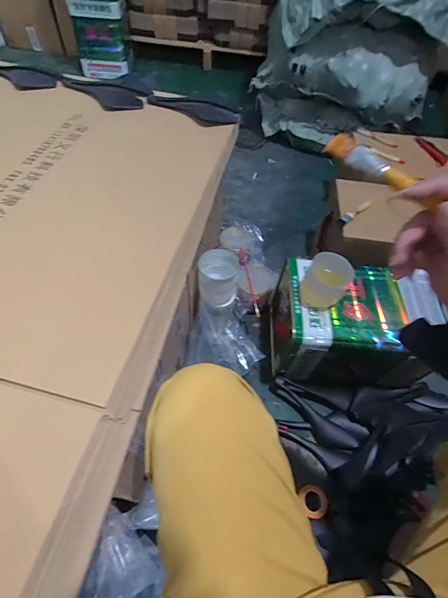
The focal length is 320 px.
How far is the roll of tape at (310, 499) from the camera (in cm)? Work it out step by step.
Endpoints: (307, 485), (321, 518)
Physical size ≈ 7.9 cm
Size in the image = √((321 - 307)² + (518 - 485)²) = 36 px
Depth = focal length × physical size / size in the image = 320 × 7.9 / 36 = 70.2 cm
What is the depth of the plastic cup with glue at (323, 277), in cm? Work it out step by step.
Endpoints: (340, 255), (312, 309)
Physical size ≈ 13.3 cm
Size in the image = √((340 - 312)² + (309 - 255)²) = 61 px
Depth = focal length × physical size / size in the image = 320 × 13.3 / 61 = 69.8 cm
